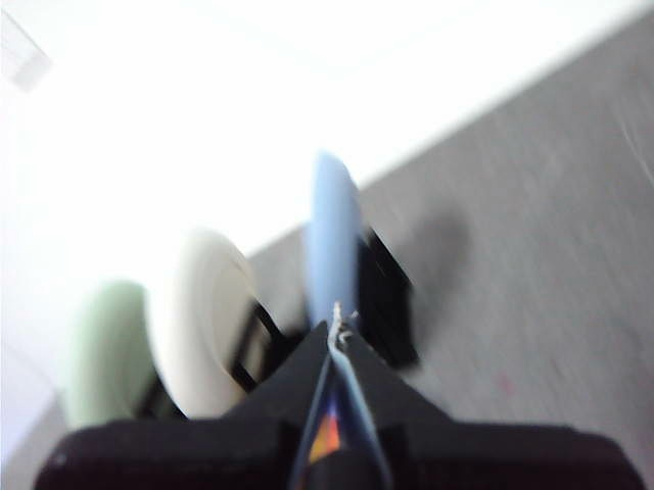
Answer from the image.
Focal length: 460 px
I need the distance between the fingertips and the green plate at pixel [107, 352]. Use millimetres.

425 mm.

